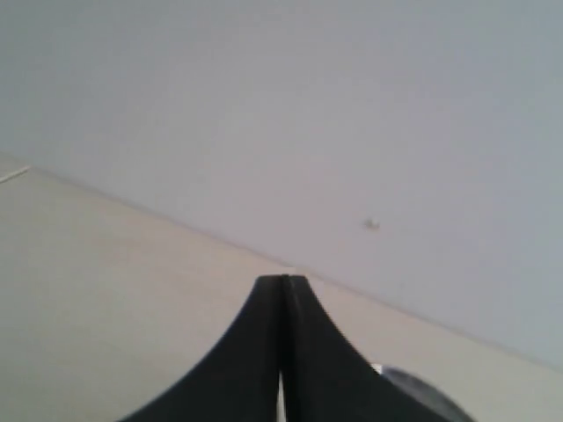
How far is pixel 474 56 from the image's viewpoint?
49.3cm

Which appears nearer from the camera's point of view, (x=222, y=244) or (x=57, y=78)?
(x=57, y=78)

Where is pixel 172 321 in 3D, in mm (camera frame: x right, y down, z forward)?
(-114, 139, 465)

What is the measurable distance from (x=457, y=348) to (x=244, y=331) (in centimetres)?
62.7

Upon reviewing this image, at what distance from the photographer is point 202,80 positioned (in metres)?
0.547

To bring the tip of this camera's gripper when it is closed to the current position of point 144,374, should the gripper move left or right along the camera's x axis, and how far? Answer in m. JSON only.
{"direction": "left", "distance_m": 0.124}

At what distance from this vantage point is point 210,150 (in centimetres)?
58.9

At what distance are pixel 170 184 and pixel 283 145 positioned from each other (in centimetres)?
17.5

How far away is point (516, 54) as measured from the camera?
487 millimetres

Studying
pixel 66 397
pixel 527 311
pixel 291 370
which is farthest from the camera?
pixel 527 311

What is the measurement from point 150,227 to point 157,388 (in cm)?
26.2

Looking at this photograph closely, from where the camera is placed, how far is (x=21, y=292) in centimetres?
42.7

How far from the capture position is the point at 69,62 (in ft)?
1.808

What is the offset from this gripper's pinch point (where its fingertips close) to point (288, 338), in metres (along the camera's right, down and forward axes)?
(0.000, -0.001, -0.028)

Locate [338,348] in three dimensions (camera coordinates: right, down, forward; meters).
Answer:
(0.011, 0.029, 0.081)

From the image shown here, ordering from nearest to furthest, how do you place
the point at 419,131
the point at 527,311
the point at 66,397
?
the point at 66,397
the point at 419,131
the point at 527,311

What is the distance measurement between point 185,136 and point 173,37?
126 mm

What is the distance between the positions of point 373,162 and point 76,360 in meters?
0.399

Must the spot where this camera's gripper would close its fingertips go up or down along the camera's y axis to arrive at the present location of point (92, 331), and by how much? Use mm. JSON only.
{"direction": "down", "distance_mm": 102}

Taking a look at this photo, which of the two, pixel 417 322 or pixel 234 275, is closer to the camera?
pixel 234 275

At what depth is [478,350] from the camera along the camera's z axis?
0.639 meters

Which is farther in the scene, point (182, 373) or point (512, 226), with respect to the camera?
point (512, 226)

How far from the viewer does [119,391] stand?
372 millimetres

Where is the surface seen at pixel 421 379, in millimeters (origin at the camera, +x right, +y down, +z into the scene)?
(167, 222, 516)

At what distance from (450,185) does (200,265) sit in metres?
0.345

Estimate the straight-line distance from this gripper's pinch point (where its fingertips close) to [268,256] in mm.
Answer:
537

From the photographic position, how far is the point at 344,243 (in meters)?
0.626
